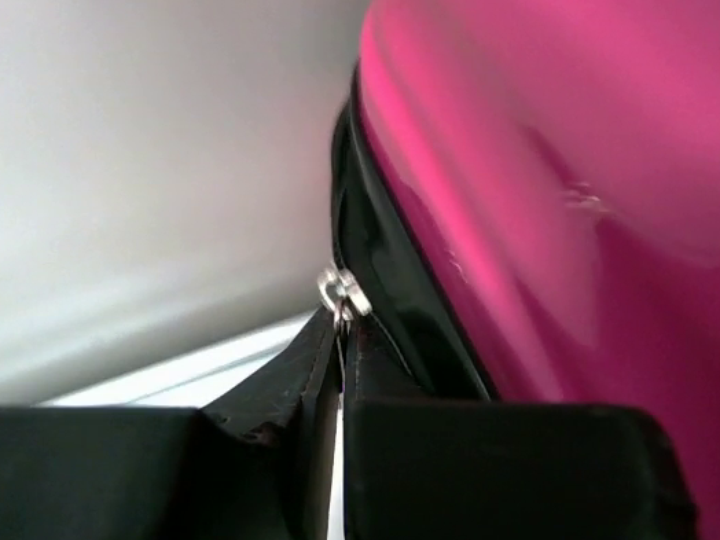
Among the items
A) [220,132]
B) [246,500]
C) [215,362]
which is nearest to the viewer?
[246,500]

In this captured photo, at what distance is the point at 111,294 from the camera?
27.4 centimetres

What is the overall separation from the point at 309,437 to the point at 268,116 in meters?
0.233

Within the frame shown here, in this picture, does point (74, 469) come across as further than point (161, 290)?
No

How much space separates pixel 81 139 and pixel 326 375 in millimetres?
211

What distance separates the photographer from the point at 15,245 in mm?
260

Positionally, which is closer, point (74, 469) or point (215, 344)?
point (74, 469)

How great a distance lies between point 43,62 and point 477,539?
274 millimetres

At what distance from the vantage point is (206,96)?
10.61 inches

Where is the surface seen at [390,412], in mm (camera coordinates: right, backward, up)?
(2, -35, -9)

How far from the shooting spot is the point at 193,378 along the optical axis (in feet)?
0.782

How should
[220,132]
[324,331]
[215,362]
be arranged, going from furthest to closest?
1. [220,132]
2. [215,362]
3. [324,331]

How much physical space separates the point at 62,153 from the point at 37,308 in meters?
0.077

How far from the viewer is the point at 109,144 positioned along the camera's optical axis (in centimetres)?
26.1

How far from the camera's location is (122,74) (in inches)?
9.88

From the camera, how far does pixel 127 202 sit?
27.2cm

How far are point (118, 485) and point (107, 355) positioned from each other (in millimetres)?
264

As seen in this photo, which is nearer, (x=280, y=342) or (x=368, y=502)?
(x=368, y=502)

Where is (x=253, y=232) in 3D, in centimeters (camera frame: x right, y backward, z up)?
(-5.7, -29.0, 2.0)

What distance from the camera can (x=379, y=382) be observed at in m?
0.094

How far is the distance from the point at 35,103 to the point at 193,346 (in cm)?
13.4

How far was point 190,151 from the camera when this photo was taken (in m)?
0.275

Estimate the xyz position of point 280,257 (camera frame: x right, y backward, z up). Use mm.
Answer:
(-42, -292, 7)
